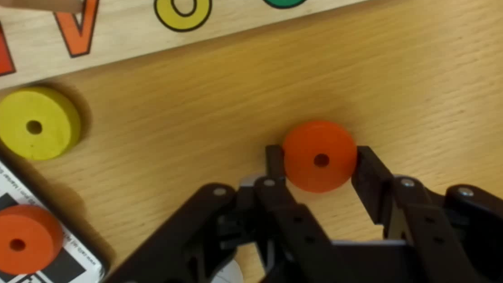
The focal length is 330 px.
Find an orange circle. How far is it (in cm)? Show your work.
Location: (318, 176)
Opposite edges: (317, 120), (323, 192)
Span in the image = sqrt((323 - 317)**2 + (192 - 120)**2) = 72 px
Physical span ~ 3.6 cm
Depth = focal length * physical span / span in the image = 330 * 3.6 / 72 = 16.5 cm
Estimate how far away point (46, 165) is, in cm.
17.7
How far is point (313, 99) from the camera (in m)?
0.169
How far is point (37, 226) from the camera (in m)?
0.167
